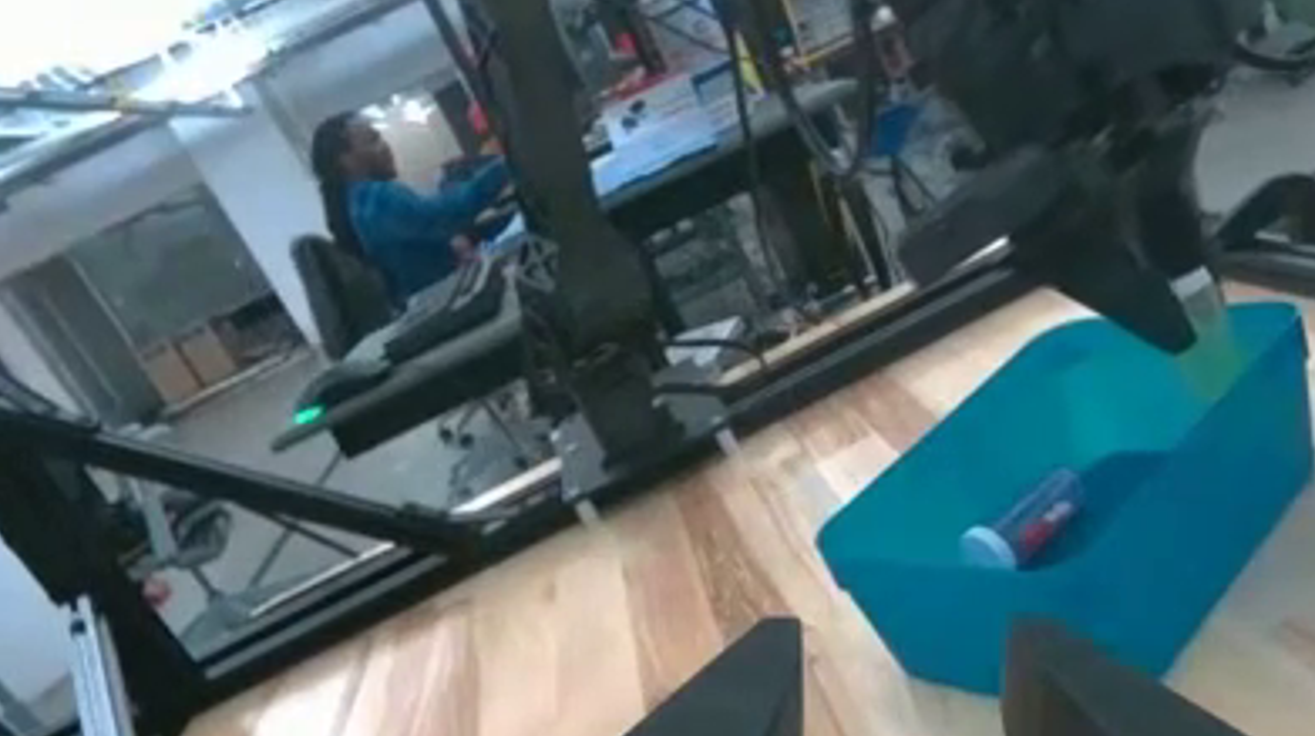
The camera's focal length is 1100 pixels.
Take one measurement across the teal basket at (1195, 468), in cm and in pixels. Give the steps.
Physical size ≈ 19.1 cm
Edges: (912, 672), (1300, 324)
Size in the image = √((1300 − 912)² + (672 − 324)²) = 521 px
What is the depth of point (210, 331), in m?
3.595
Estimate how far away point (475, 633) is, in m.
0.667
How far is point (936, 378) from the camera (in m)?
0.714
